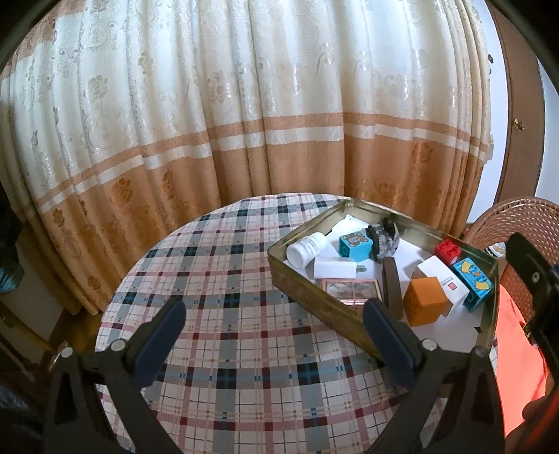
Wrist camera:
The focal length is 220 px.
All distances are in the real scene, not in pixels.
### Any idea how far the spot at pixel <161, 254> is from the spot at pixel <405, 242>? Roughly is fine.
They're about 42 cm apart.

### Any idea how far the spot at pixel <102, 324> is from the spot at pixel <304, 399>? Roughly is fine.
They're about 29 cm apart.

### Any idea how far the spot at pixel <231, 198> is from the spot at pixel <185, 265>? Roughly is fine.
They're about 28 cm apart.

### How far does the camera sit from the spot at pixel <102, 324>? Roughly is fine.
Looks like 22 cm.

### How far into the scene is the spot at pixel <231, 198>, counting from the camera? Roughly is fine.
Approximately 56 cm.

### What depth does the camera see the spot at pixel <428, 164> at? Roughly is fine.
Around 55 cm.

